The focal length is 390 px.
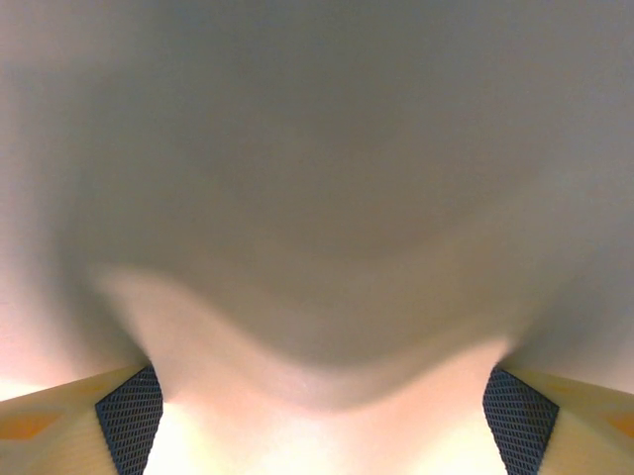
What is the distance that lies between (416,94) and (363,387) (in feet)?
0.215

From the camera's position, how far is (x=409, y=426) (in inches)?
3.85

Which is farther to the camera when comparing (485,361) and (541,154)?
(485,361)

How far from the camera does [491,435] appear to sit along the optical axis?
0.099 metres

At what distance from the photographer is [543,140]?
0.204 feet

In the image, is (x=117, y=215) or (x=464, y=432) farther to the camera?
(x=464, y=432)

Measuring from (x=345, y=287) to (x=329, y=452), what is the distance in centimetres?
5.5

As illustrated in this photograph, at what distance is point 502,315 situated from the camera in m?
0.080

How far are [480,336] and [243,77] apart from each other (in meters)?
0.069

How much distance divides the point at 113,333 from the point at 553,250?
0.092m

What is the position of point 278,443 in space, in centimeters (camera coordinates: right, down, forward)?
(-1.1, 5.4, 10.3)

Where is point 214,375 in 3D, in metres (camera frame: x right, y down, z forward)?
(-0.024, 0.031, 0.090)

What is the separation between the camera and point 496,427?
0.289 ft

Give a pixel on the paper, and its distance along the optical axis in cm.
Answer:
[317,327], 8.2 cm

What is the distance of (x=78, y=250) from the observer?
0.075 m

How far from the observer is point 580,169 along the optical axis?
64mm

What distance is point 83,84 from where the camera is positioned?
6.0 cm

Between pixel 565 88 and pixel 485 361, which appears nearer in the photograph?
pixel 565 88
